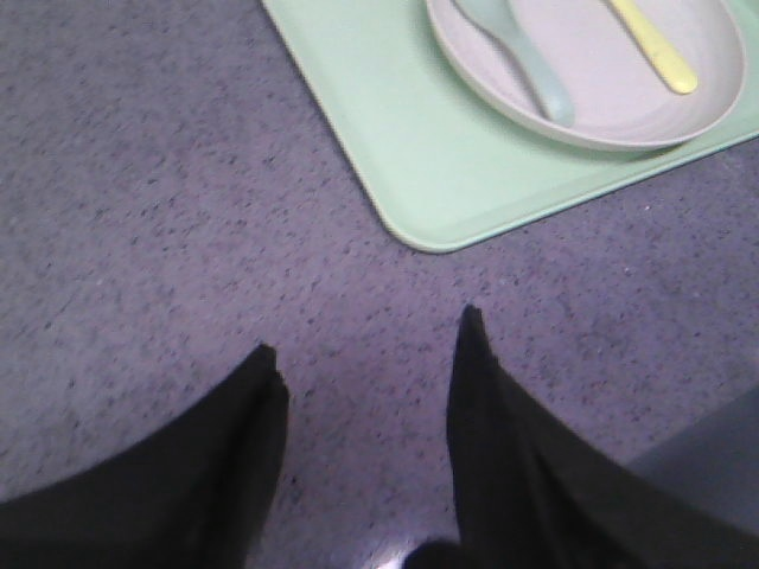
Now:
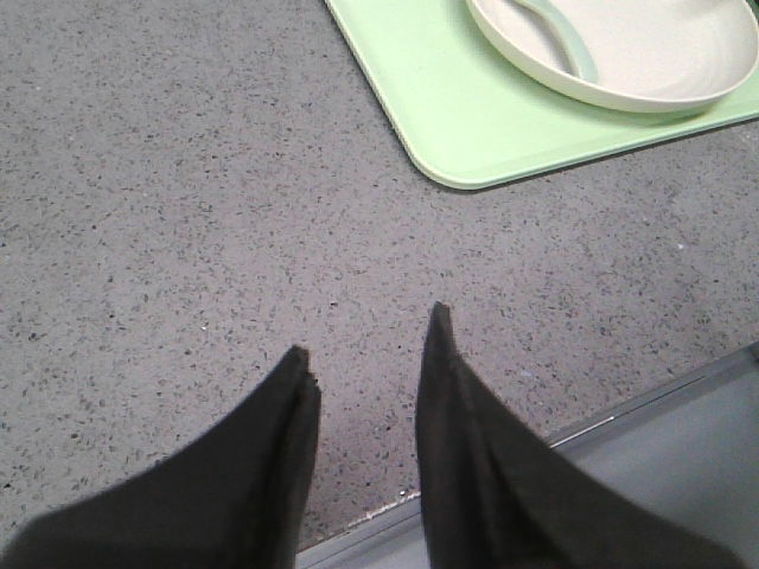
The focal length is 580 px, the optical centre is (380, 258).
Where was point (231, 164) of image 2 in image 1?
[192, 238]
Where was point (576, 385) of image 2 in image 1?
hidden
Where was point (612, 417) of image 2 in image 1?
hidden
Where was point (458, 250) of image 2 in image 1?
[435, 320]
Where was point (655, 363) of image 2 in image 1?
[637, 432]
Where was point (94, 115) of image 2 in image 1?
[39, 191]
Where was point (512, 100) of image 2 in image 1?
[487, 140]
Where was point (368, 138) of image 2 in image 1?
[336, 195]
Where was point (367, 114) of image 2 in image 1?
[333, 166]
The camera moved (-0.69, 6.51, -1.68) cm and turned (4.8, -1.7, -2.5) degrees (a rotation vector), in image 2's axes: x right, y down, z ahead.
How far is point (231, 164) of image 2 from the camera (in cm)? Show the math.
Match in image 1: (192, 238)
Lens distortion: small
Without the rotation = (192, 238) rotated by (-4.8, 1.7, 2.5) degrees = (211, 279)
Disparity in y = 279 - 164 = 115 px
Pixels from centre = 279 - 258 = 21 px
Depth = (focal length · move down - pixels from centre · move ahead) / disparity = (580 · 6.51 - 21 · (-1.68)) / 115 = (3775.8 - (-35.28)) / 115 = 3811.08 / 115 = 33.1 cm
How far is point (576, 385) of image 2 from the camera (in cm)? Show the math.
Match in image 1: hidden, so can't triangulate
Depth by eye ≈ 28.9 cm
